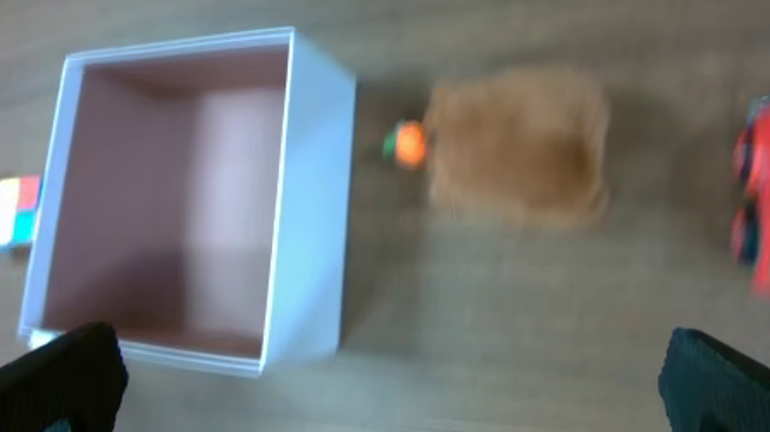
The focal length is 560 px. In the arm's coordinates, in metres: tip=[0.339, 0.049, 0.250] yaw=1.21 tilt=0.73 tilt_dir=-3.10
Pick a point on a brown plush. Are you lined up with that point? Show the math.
Brown plush: at (517, 123)
Spot straight below the gripper: (535, 300)
Gap right in the picture ≈ 0.004 m
Gap up in the picture ≈ 0.088 m
Picture right, in the arm's axes = (cos(yaw), sin(yaw)) = (cos(1.21), sin(1.21)) = (0.353, 0.936)
Picture up, in the arm's axes = (-sin(yaw), cos(yaw)) = (-0.936, 0.353)
Move = gap right × picture right + gap up × picture up = 0.004 × (0.353, 0.936) + 0.088 × (-0.936, 0.353) = (-0.081, 0.035) m
New position = tip + move = (0.339, 0.049) + (-0.081, 0.035) = (0.258, 0.084) m
Length of the move = √((-0.081)² + 0.035²) = 0.088 m
Lined up (within 0.02 m)? 0.088 ≥ 0.02, so no
